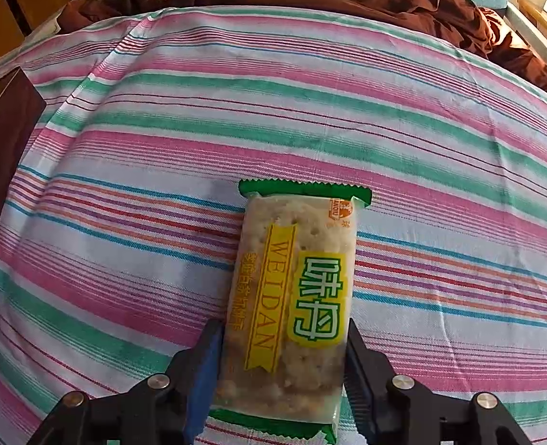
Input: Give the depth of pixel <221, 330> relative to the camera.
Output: Close to 10.6 cm.
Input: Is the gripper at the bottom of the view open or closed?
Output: It is open.
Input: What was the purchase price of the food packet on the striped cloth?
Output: The photo cannot show its price.
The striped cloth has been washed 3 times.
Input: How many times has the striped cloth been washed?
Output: The striped cloth has been washed 3 times.
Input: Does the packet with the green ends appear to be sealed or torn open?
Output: The packet appears to be sealed.
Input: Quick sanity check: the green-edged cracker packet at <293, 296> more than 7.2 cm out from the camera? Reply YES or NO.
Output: YES
